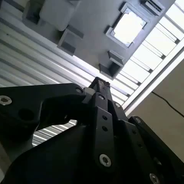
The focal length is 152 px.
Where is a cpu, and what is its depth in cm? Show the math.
Location: (127, 28)
Edges: (118, 21), (138, 33)
Span in pixels = √((138 - 118)² + (33 - 21)²) = 23 px
True span ≈ 4.4 cm
Distance from the camera = focal length × true span / span in pixels = 152 × 4.4 / 23 = 29.1 cm
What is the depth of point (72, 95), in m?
0.100
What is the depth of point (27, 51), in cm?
31.8
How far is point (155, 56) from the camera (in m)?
0.328
